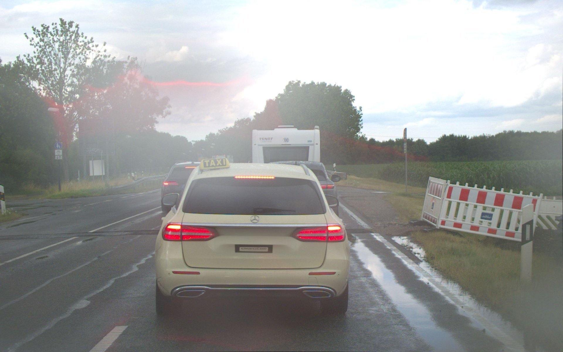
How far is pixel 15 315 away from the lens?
9.89m

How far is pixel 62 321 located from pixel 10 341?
113cm

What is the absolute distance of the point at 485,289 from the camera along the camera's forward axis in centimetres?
1156

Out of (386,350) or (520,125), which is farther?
(520,125)

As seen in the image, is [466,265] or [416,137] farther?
[416,137]

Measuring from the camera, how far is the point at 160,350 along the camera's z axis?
835cm

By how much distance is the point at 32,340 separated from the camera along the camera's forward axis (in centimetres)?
847

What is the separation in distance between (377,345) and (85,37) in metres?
63.7

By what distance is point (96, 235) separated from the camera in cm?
2057

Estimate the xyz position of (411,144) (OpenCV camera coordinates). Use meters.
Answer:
(5.66, -1.21, 43.16)

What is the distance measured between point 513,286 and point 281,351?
3.88m

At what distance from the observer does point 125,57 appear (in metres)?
72.4

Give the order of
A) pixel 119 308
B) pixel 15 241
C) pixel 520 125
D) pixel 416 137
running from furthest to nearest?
1. pixel 416 137
2. pixel 15 241
3. pixel 520 125
4. pixel 119 308

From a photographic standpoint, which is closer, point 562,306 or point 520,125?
point 562,306

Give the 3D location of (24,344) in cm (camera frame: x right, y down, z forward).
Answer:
(-212, 142, 835)

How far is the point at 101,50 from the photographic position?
7093cm

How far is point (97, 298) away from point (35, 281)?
6.94 ft

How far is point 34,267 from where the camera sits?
14451 mm

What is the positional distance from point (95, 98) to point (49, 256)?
60.5 metres

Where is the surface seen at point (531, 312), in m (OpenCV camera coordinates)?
(2.39, 1.32, 9.55)

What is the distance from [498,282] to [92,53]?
62.6 m

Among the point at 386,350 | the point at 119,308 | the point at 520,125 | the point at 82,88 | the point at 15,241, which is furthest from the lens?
the point at 82,88

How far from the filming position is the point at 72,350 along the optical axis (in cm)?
811
